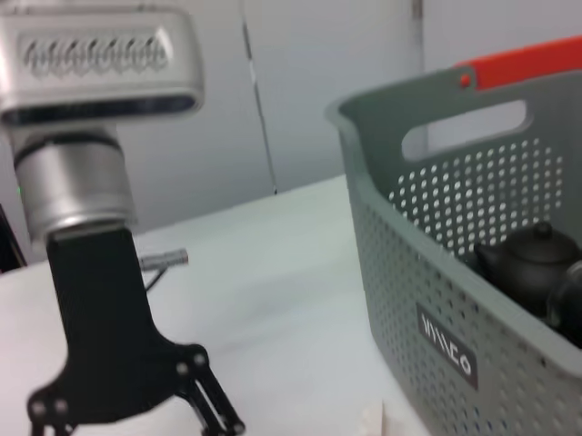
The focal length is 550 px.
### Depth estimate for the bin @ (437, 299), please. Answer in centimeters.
27.6 centimeters

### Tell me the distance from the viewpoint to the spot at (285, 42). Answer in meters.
0.735 meters

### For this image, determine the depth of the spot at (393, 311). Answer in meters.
0.350 meters

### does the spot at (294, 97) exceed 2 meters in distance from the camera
No

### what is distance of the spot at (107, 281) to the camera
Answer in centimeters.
29.3 centimeters

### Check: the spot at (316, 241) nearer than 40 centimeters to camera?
No

